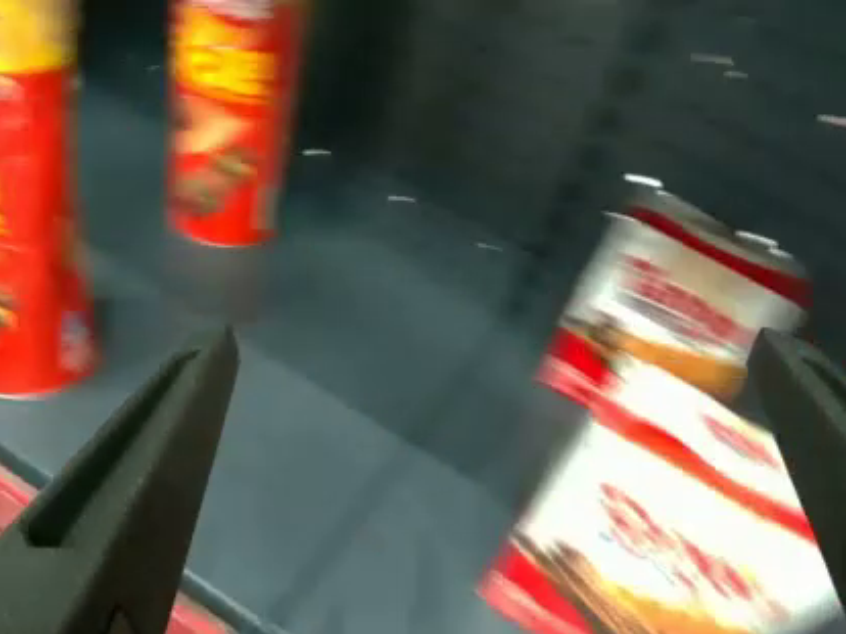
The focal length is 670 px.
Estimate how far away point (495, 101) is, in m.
0.448
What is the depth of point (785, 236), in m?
0.424
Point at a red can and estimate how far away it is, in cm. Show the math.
Location: (238, 37)
Edge pixels: (175, 121), (289, 123)
Apparent size = sqrt((289 - 175)**2 + (123 - 121)**2) = 114 px
True size ~ 6.9 cm
Depth = focal length * true size / apparent size = 670 * 6.9 / 114 = 40.6 cm
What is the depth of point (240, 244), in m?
0.448
